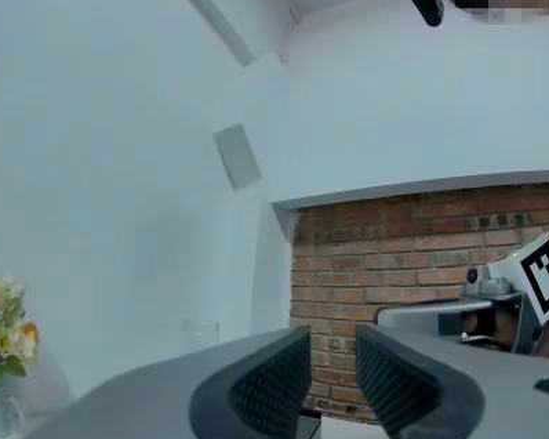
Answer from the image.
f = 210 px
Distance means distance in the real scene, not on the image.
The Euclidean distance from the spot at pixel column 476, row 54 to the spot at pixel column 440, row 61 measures 0.19 meters.
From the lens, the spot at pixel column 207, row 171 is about 0.76 meters away.
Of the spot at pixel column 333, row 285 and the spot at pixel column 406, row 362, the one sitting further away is the spot at pixel column 333, row 285.
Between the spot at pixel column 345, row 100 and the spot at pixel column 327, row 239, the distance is 0.58 meters.
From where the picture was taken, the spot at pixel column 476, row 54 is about 0.48 meters away.
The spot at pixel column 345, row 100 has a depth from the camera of 0.76 meters.
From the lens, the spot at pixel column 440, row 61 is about 0.57 meters away.
